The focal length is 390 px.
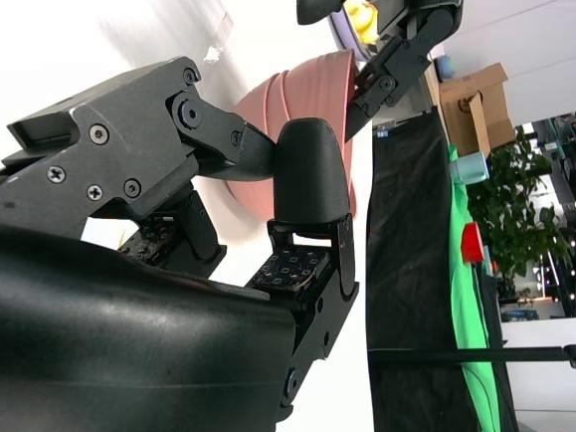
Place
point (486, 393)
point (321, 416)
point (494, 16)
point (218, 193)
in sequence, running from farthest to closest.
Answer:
1. point (494, 16)
2. point (486, 393)
3. point (321, 416)
4. point (218, 193)

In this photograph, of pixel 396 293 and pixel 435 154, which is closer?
pixel 396 293

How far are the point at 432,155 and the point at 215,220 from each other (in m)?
0.861

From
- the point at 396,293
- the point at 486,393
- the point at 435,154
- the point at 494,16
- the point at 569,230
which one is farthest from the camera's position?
the point at 569,230

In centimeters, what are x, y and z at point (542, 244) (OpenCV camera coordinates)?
(209.2, 23.3, 311.5)

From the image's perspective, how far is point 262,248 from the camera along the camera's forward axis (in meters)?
0.311

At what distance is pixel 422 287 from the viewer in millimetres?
810

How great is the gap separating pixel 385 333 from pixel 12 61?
77.6 cm

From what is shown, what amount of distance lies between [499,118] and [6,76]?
2186 millimetres

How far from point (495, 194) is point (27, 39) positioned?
365.7cm

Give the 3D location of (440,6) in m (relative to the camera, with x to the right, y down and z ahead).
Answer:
(0.092, -0.126, 0.233)

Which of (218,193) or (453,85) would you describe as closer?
(218,193)

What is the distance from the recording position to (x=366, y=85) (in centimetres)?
25.9

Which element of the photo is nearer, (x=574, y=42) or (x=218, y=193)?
(x=218, y=193)

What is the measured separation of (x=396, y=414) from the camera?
749mm

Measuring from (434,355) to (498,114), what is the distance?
5.310ft

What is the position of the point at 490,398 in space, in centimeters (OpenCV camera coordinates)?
(38.6, 34.7, 71.8)

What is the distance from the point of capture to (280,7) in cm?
45.6

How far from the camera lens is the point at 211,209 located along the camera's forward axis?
26.4cm

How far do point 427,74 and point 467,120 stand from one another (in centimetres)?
30.6

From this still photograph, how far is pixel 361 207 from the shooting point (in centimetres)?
59.4

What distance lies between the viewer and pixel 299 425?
0.307m

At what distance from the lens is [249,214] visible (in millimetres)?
304
